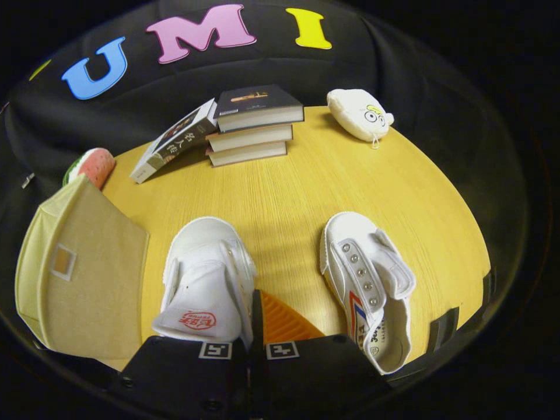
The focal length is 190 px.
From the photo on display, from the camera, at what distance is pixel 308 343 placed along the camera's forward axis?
0.205 ft

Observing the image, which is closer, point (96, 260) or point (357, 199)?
point (96, 260)

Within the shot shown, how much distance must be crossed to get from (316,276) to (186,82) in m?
0.749

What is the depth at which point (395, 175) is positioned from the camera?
1.103 feet

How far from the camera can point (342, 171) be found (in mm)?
352

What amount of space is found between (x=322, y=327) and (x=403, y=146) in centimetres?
49.9

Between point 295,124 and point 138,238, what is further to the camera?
point 295,124

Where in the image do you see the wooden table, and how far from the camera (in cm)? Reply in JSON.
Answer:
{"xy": [279, 199], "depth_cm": 31.6}

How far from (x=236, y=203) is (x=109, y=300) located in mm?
264

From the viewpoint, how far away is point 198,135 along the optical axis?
1.062 ft

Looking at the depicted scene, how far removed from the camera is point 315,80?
1.956ft

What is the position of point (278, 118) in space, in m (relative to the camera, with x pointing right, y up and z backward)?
(0.004, 0.198, -0.323)

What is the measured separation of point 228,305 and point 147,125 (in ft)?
2.522

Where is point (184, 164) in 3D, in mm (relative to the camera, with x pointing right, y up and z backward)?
(-230, 132, -413)

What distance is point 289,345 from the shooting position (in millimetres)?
62

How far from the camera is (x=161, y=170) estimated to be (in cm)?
40.8

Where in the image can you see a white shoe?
(206, 280)

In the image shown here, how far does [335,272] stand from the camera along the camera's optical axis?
7.34 inches

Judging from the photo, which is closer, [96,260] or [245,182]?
[96,260]
